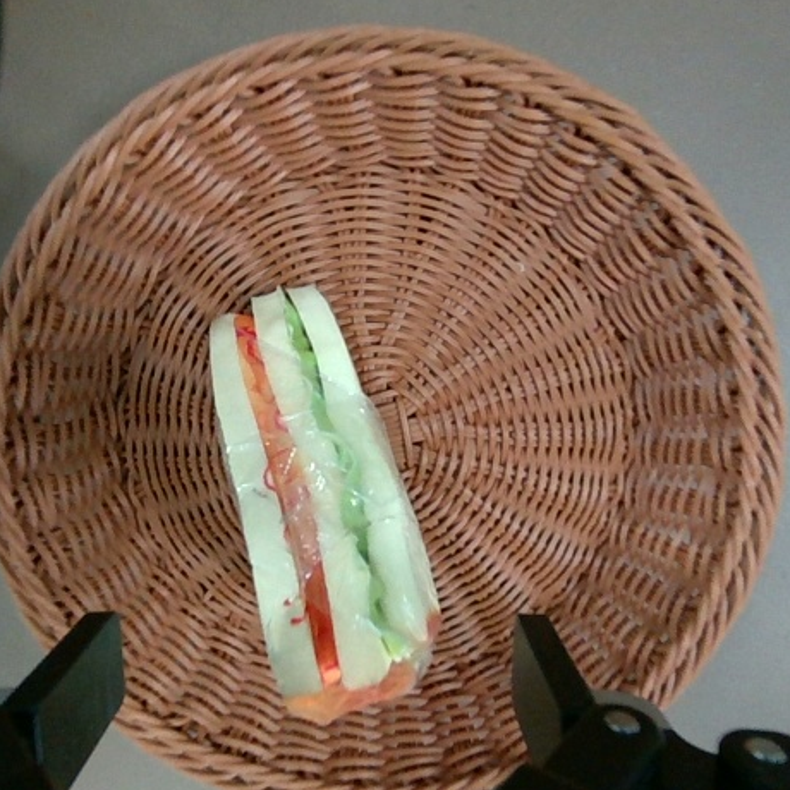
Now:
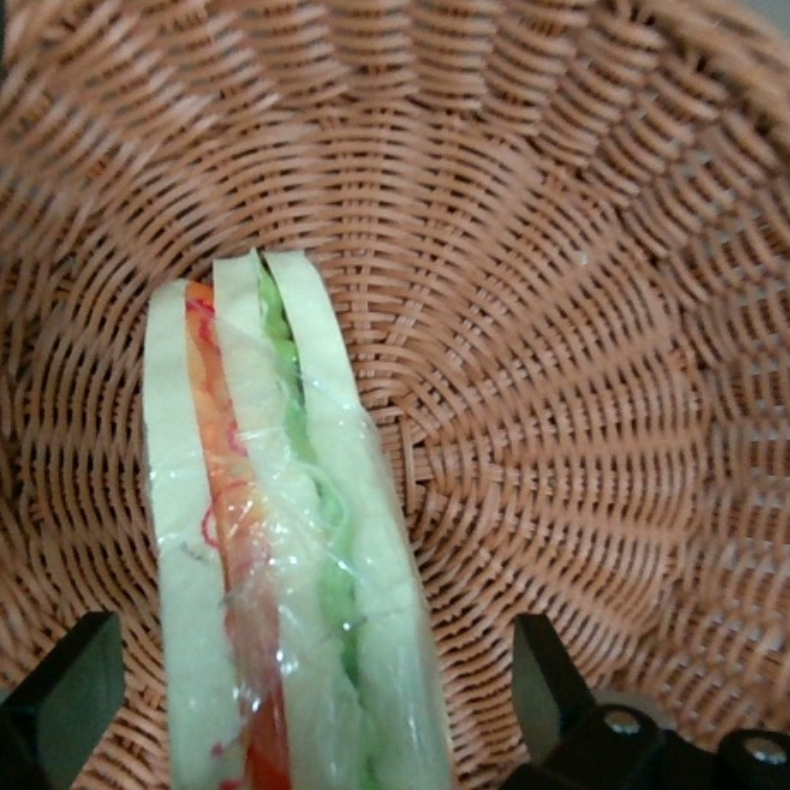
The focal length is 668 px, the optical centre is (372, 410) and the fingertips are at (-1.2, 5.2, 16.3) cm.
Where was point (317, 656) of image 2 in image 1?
[342, 546]
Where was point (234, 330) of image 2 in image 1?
[271, 347]
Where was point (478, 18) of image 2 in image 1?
[421, 109]
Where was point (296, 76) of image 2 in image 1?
[297, 158]
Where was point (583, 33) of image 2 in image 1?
[495, 114]
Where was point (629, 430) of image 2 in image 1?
[568, 391]
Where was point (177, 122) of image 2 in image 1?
[216, 200]
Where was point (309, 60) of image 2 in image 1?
[306, 147]
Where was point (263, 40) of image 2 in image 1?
[272, 139]
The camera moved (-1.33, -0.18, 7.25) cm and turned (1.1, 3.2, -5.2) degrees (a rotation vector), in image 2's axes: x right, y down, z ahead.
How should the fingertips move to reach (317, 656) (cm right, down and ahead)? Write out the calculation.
Same point in image 1: (342, 546)
Lens distortion: small
With the camera's turn undone = (342, 546) rotated by (-1.1, -3.2, 5.2) degrees = (291, 555)
Disparity in y = 555 - 656 = -101 px
Pixels from centre = 555 - 410 = 145 px
Depth = (focal length · move down - pixels from centre · move ahead) / disparity = (668 · (-0.18) - 145 · 7.25) / (-101) = (-120.24 - 1051.25) / (-101) = -1171.49 / (-101) = 11.6 cm
Right of the camera = (x - centre x) · depth / focal length = (317 - 372) · 11.6 / 668 = -1.0 cm
Down from the camera = (y - centre y) · depth / focal length = (656 - 410) · 11.6 / 668 = 4.3 cm
From the fingertips = (right, down, depth) - fingertips = (-1.0, 4.3, 11.6) - (-1.2, 5.2, 16.3) = (0.2, -0.9, -4.7) cm
Between the fingers? maybe
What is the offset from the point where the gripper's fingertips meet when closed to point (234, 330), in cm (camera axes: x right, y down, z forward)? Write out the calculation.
Same point in image 1: (271, 347)
Lens distortion: small
With the camera's turn undone = (271, 347) rotated by (-1.1, -3.2, 5.2) degrees = (238, 349)
Disparity in y = 349 - 330 = 19 px
Pixels from centre = 349 - 410 = -61 px
Depth = (focal length · move down - pixels from centre · move ahead) / disparity = (668 · (-0.18) - (-61) · 7.25) / 19 = (-120.24 - (-442.25)) / 19 = 322.01 / 19 = 16.9 cm
Right of the camera = (x - centre x) · depth / focal length = (234 - 372) · 16.9 / 668 = -3.5 cm
Down from the camera = (y - centre y) · depth / focal length = (330 - 410) · 16.9 / 668 = -2.0 cm
From the fingertips = (right, down, depth) - fingertips = (-3.5, -2.0, 16.9) - (-1.2, 5.2, 16.3) = (-2.3, -7.2, 0.6) cm
Between the fingers? no
